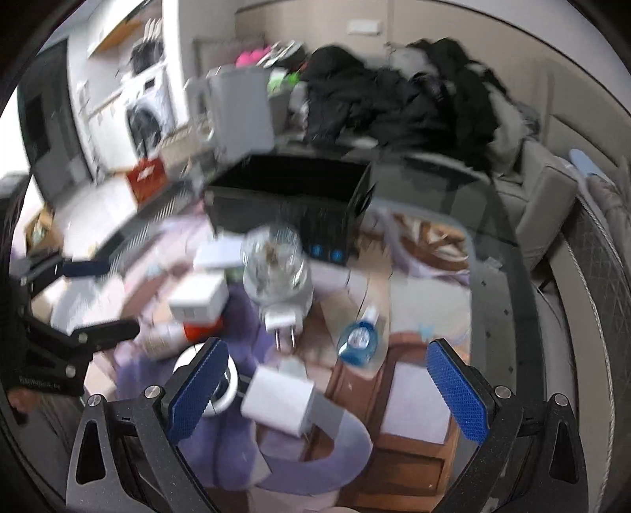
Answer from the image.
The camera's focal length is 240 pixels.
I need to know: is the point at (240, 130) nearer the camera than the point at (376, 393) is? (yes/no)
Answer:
no
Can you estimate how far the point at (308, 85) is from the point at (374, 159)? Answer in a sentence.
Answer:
The straight-line distance between the point at (374, 159) and the point at (308, 85) is 724 millimetres.
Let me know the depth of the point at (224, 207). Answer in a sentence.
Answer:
From the lens, the point at (224, 207) is about 243 millimetres away.
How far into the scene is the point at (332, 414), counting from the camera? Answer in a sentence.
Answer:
As far as I can tell, the point at (332, 414) is 161 millimetres from the camera.
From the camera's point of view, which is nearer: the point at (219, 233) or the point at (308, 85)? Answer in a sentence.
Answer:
From the camera's viewpoint, the closer of the point at (219, 233) and the point at (308, 85) is the point at (219, 233).
